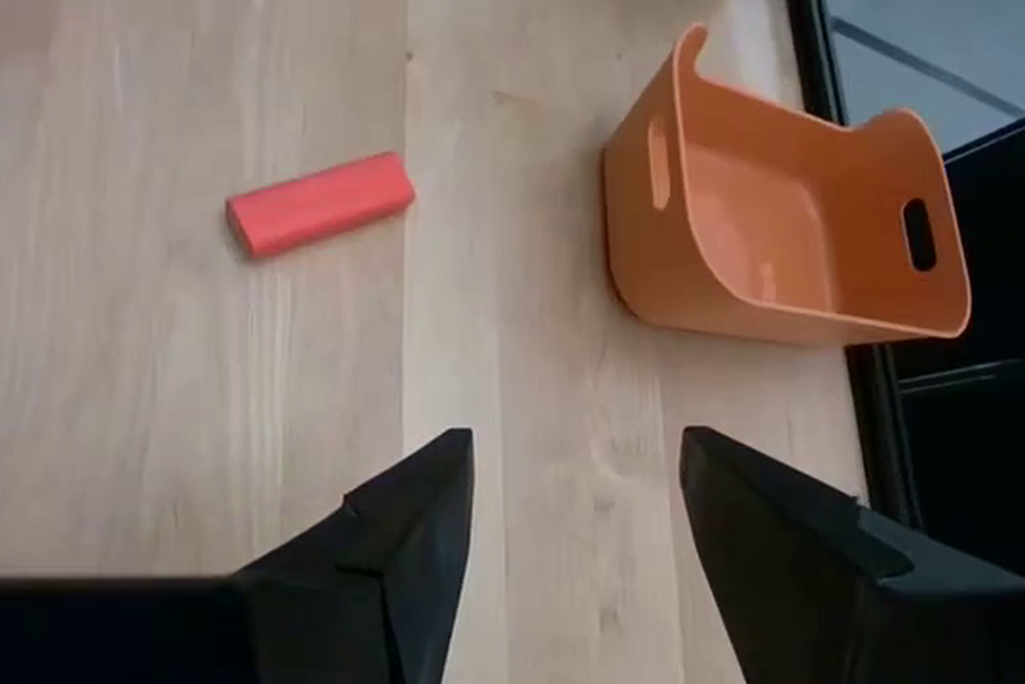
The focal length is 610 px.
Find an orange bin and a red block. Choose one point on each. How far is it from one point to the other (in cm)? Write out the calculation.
Orange bin: pixel (786, 240), depth: about 40.0 cm
Red block: pixel (317, 206), depth: about 25.4 cm
Offset in the image plane: about 25.8 cm
Depth offset = 40.0 - 25.4 = 14.6 cm
Distance = sqrt(offset in the image plane^2 + depth offset^2) = sqrt(25.8^2 + 14.6^2) = 29.6 cm
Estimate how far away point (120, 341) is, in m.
0.22
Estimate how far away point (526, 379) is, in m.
0.29
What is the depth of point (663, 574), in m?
0.30
